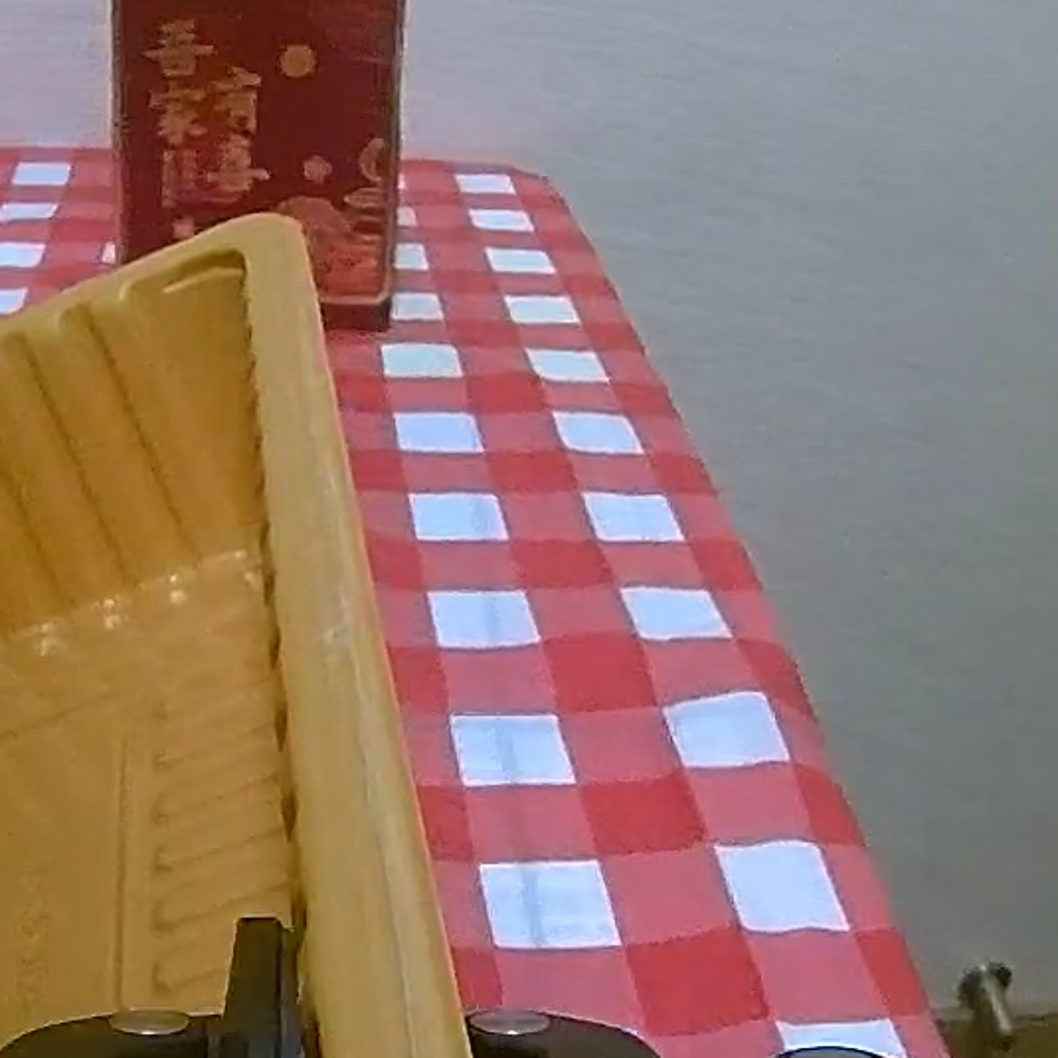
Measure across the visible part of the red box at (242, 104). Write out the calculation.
True size ≈ 10.0 cm
Edge pixels: (115, 100), (396, 109)
Size in pixels = sqrt((396 - 115)^2 + (109 - 100)^2) = 281 px
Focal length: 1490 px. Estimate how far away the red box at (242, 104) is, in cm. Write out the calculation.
Distance from the camera = focal length * true size / size in pixels = 1490 * 10.0 / 281 = 53.0 cm
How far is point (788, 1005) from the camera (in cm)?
28.6
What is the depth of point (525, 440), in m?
0.49
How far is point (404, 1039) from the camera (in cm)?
10.4
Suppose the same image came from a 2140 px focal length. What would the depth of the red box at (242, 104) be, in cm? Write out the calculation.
Distance from the camera = focal length * true size / size in pixels = 2140 * 10.0 / 281 = 76.2 cm
